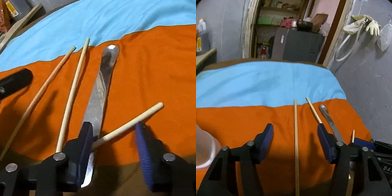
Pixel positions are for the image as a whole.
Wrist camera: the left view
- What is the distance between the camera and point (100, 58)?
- 19.3 centimeters.
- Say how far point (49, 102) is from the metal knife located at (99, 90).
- 6.6 centimeters.
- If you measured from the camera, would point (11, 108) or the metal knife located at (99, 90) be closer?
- The metal knife located at (99, 90).
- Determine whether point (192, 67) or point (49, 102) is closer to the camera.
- Point (192, 67).
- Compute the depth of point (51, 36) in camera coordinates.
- 28.1 centimeters.
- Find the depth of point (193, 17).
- 16.2 centimeters.
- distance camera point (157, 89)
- 13.4 centimeters.
